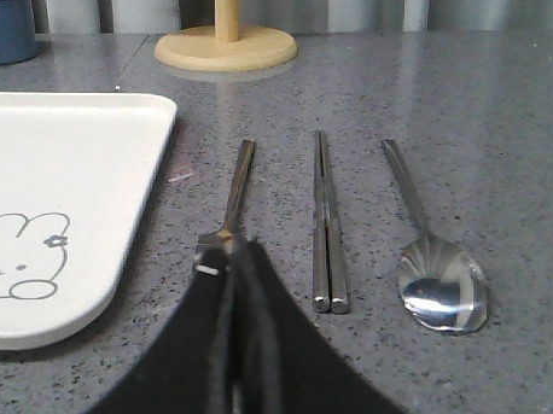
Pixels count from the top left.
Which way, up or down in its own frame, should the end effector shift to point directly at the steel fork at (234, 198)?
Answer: Down.
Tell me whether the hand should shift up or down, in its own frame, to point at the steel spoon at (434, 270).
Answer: Down.
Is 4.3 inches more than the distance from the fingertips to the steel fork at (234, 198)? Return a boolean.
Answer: False
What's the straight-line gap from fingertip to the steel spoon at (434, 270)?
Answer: 17.6 centimeters.
